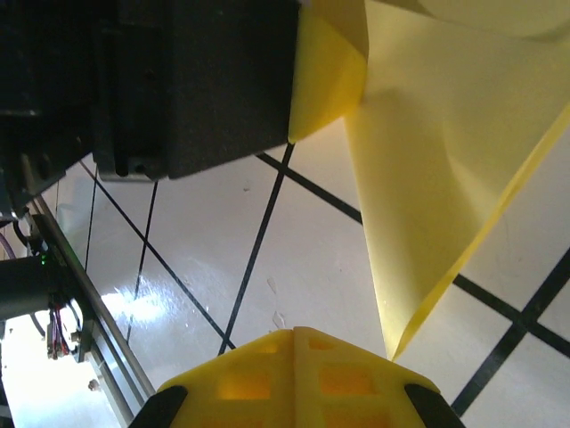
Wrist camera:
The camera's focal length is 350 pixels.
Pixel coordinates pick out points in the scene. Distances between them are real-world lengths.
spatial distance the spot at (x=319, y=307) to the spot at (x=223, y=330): 7.3 cm
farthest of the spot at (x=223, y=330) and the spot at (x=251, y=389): The spot at (x=223, y=330)
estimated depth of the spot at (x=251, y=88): 9.3 cm
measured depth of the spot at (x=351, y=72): 11.1 cm
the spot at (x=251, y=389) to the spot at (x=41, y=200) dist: 48.1 cm
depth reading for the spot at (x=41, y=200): 44.2 cm
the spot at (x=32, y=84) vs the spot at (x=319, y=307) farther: The spot at (x=319, y=307)
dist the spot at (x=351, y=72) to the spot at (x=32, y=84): 8.5 cm
